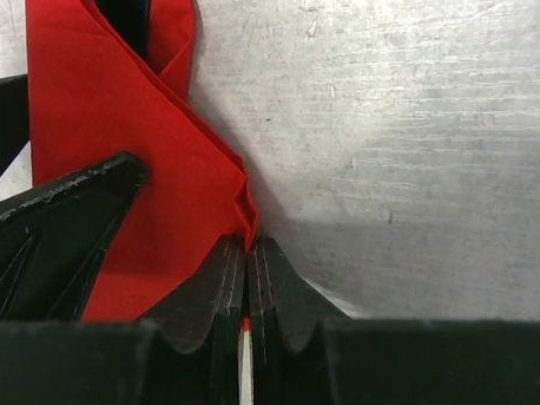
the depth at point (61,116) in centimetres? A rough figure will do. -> 16 centimetres
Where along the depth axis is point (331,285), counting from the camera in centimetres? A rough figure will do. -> 14 centimetres
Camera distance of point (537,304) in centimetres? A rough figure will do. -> 11 centimetres
